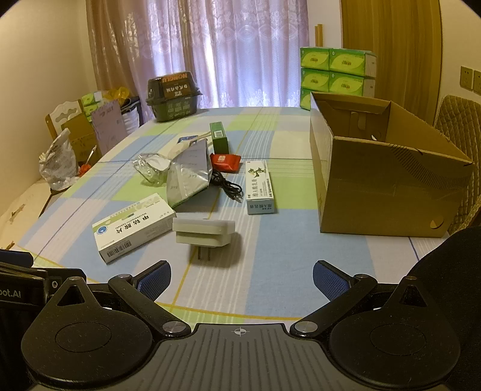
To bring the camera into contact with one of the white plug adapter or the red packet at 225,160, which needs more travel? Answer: the red packet
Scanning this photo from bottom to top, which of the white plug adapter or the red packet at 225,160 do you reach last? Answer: the red packet
